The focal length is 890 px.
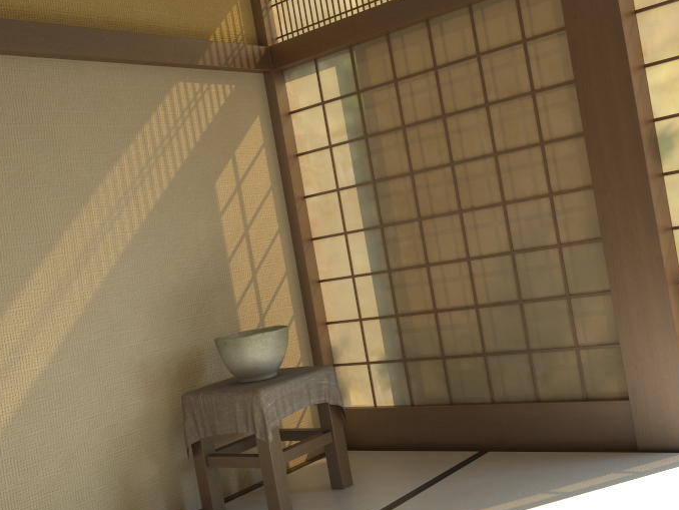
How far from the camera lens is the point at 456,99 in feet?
14.8

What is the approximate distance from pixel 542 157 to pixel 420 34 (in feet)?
3.09

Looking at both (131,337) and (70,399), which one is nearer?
(70,399)

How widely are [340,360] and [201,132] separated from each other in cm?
153

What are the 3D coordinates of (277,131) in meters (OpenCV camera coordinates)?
(-0.36, -0.72, 5.16)

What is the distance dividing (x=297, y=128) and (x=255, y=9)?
73cm

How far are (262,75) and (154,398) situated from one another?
200 centimetres

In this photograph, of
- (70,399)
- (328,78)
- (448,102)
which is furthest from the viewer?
(328,78)

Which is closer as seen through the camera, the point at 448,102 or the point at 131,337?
the point at 131,337

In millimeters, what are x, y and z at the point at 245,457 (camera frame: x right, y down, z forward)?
(-423, 915, 4032)

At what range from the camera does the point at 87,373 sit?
13.2 feet

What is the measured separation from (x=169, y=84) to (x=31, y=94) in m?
0.82

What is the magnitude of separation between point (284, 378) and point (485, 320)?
1118 millimetres

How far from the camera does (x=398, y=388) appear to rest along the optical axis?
4.95m

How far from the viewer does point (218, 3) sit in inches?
196

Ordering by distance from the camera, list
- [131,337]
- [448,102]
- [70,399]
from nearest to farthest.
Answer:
[70,399] < [131,337] < [448,102]

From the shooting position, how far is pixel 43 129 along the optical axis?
400 centimetres

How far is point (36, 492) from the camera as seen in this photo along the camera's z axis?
3747 millimetres

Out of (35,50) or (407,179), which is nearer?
(35,50)

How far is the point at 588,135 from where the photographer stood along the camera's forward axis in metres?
4.01

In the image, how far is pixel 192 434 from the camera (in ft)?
13.7

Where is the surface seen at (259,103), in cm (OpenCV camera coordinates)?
(-46, -87, 513)

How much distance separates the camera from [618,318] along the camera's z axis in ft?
13.2
